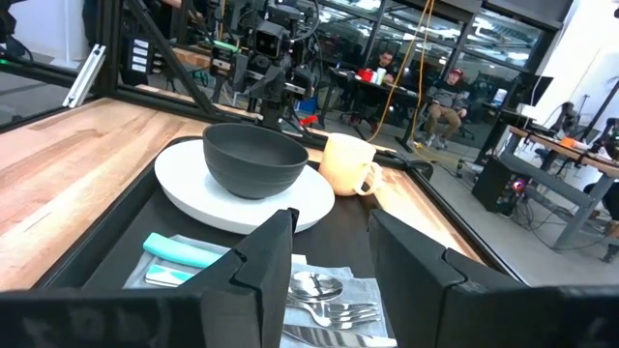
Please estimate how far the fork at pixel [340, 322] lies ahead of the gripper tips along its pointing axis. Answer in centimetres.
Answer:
Roughly 13.3 centimetres ahead of the tips.
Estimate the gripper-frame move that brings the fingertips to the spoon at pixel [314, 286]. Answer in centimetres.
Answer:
You'd move 0.3 centimetres left, 16.4 centimetres down and 16.5 centimetres forward.
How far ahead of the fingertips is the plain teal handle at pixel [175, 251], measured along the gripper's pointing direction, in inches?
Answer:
The plain teal handle at pixel [175, 251]: 6.2 inches.
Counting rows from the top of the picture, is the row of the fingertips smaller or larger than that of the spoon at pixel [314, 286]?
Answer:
The row number is smaller for the fingertips.
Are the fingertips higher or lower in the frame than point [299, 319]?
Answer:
The fingertips are higher in the frame.
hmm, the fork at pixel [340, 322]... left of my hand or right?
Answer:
Hmm, right.
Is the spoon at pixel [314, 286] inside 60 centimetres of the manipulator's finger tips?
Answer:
Yep
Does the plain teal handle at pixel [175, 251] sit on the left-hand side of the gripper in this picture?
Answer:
Yep
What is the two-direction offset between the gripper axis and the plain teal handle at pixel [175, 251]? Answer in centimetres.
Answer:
Go 13.6 centimetres left and 11.7 centimetres down.
